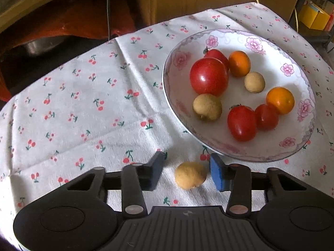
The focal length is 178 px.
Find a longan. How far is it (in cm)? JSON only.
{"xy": [190, 175], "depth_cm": 14.1}
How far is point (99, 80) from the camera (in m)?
0.21
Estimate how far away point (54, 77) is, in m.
0.20
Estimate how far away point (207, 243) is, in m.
0.04
